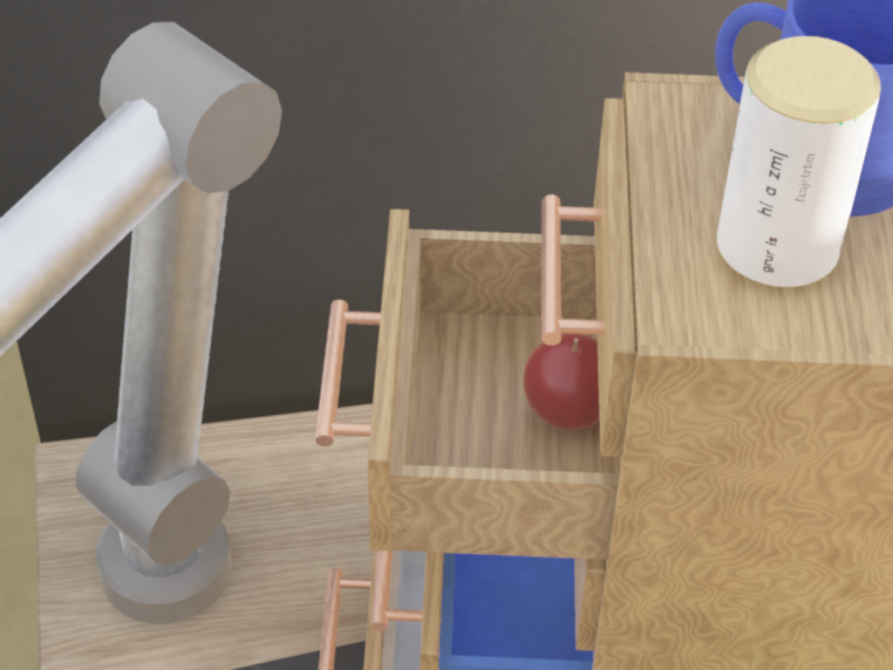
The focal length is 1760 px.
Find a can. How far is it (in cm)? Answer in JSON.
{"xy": [796, 160], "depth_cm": 87.2}
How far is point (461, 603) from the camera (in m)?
1.265
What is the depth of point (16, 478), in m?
2.402
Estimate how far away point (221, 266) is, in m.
1.520
